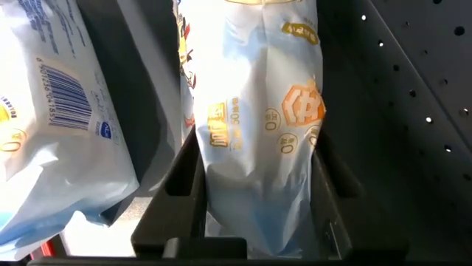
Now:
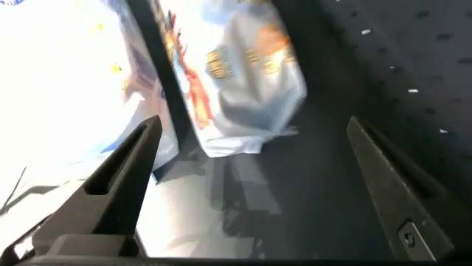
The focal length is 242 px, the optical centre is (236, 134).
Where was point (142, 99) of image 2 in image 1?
[53, 159]
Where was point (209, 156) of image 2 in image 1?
hidden
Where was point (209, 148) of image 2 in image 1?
hidden
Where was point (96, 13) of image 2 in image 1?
out of view
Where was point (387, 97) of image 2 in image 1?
[396, 122]
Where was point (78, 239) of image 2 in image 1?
on the gripper
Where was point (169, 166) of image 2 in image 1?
[126, 202]
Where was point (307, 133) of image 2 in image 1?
hidden
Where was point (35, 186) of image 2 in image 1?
out of view
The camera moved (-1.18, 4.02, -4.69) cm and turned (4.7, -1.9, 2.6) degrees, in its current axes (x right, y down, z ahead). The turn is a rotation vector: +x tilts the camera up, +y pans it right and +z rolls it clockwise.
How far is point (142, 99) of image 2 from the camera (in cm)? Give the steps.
In image 1: (53, 159)
Lens distortion: small
Without the rotation = (53, 159) rotated by (-4.7, 1.9, -2.6) degrees = (65, 186)
Disparity in y = 186 - 99 = 87 px
Pixels from centre = 186 - 134 = 52 px
Depth = (focal length * move down - pixels from centre * move ahead) / disparity = (242 * 4.02 - 52 * (-4.69)) / 87 = (972.84 - (-243.88)) / 87 = 1216.72 / 87 = 14.0 cm
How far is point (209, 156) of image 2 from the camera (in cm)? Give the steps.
In image 1: hidden, so can't triangulate
Estimated depth ~ 23.3 cm
